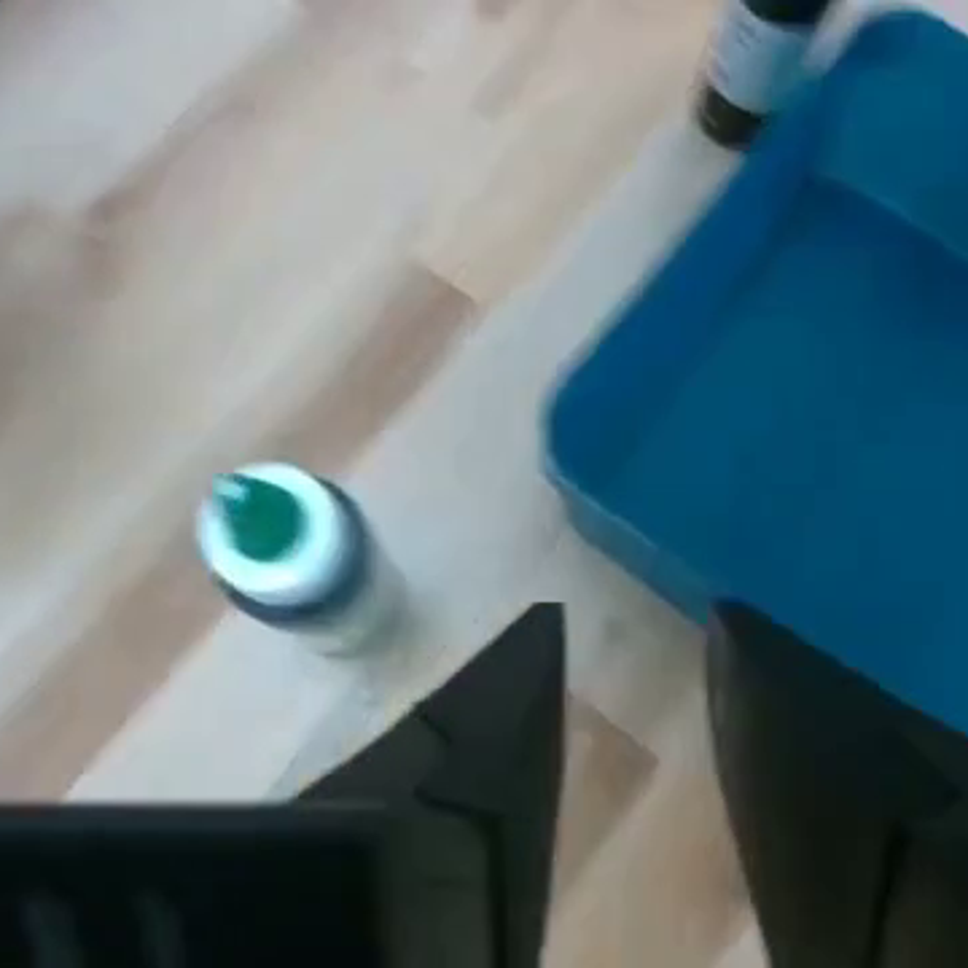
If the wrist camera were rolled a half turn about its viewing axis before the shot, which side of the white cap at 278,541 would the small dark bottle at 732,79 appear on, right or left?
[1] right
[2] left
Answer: [2] left
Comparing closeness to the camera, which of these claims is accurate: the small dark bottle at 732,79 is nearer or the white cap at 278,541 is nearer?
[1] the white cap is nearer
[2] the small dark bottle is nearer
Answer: [1] the white cap is nearer
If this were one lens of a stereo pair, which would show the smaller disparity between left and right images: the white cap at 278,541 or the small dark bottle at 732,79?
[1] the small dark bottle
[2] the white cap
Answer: [1] the small dark bottle
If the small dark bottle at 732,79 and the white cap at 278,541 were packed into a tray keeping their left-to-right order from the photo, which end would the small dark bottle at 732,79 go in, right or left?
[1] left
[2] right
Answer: [2] right
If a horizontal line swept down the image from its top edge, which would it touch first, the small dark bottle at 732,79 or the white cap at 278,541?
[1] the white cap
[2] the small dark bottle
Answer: [2] the small dark bottle
